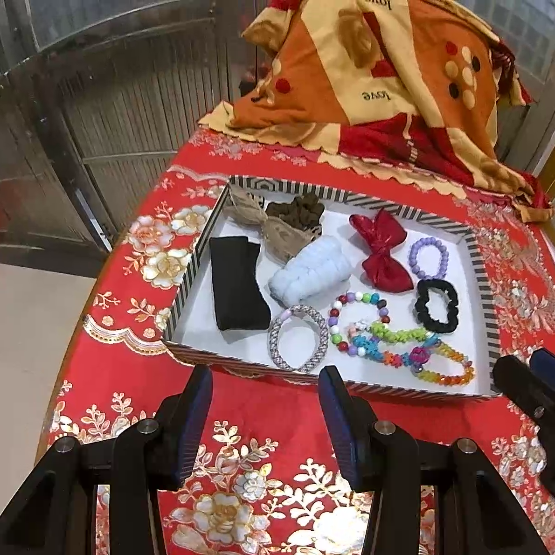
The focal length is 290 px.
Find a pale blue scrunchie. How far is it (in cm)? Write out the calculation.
Position in the image: (310, 275)
Edges: (269, 289), (342, 253)
Size in the image = √((342 − 269)² + (289 − 253)²) = 81 px
Physical size ≈ 8.0 cm
Depth = focal length × physical size ÷ size in the image = 290 × 8.0 ÷ 81 = 28.6 cm
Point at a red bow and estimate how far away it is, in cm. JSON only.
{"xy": [382, 252], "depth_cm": 29.8}
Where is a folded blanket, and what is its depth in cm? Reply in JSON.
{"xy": [385, 93], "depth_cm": 40.4}
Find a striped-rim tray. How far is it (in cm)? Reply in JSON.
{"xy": [481, 280], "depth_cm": 27.5}
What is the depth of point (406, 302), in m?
0.289
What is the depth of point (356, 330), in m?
0.265
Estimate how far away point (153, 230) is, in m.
0.333
